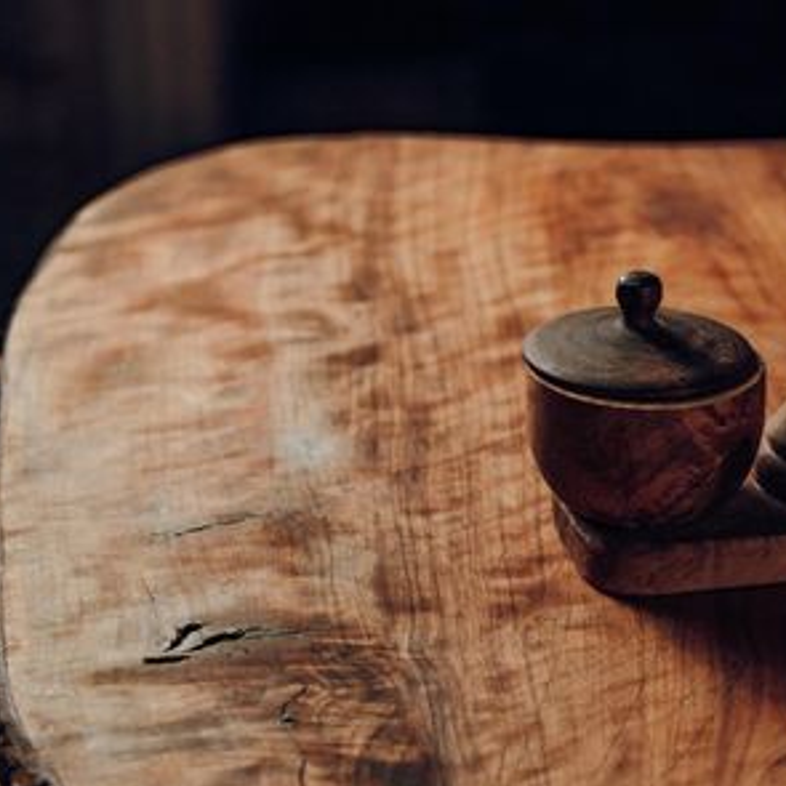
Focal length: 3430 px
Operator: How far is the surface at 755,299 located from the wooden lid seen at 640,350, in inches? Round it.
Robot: 10 inches.
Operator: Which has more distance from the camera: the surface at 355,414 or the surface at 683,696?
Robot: The surface at 355,414.
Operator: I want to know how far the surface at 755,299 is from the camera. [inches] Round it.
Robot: 49 inches.
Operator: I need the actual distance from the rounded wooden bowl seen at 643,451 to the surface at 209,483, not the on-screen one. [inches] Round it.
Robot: 7 inches.
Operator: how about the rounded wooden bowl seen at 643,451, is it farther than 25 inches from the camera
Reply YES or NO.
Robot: YES.
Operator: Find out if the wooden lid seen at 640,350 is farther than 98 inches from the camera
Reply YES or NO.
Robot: NO.
